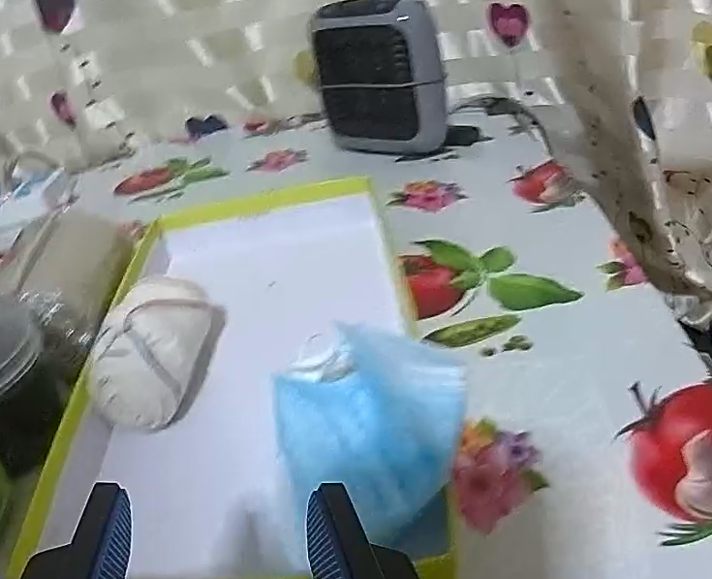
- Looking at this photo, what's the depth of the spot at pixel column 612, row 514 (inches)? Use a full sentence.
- The spot at pixel column 612, row 514 is at a depth of 7.6 inches.
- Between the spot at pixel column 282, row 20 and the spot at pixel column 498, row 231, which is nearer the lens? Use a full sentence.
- Comparing how far the spot at pixel column 498, row 231 and the spot at pixel column 282, row 20 are from the camera, the nearer is the spot at pixel column 498, row 231.
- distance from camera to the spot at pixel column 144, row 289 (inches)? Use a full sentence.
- In camera coordinates, the spot at pixel column 144, row 289 has a depth of 10.9 inches.
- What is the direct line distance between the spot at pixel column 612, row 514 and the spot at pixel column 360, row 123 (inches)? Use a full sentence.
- As the crow flies, the spot at pixel column 612, row 514 to the spot at pixel column 360, row 123 is 15.2 inches.
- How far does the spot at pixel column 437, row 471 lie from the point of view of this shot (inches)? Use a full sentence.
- The distance between the lens and the spot at pixel column 437, row 471 is 6.7 inches.
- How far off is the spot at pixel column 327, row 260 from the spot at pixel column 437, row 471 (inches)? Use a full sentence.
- The Euclidean distance from the spot at pixel column 437, row 471 to the spot at pixel column 327, row 260 measures 8.3 inches.
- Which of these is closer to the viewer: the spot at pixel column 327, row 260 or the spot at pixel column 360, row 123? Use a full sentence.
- Of the spot at pixel column 327, row 260 and the spot at pixel column 360, row 123, the lower depth value goes to the spot at pixel column 327, row 260.
